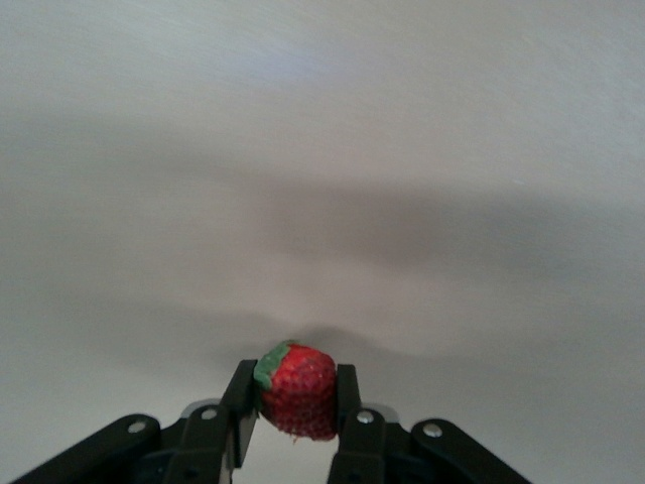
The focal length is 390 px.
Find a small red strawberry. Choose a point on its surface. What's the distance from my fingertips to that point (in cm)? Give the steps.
Where the fingertips would meet: at (299, 385), depth ≈ 16.4 cm
Small red strawberry: at (294, 375), depth ≈ 13.9 cm
Forward = object depth - fingertip depth = 13.9 - 16.4 = -2.5 cm
Right of the fingertips ≈ 0.0 cm
Down from the fingertips ≈ -1.3 cm
Straight-line distance = √(forward² + right² + down²) = √((-2.5)² + 0.0² + (-1.3)²) = 2.8 cm
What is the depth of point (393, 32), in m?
0.14
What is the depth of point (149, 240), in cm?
16.8
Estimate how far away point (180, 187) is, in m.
0.16
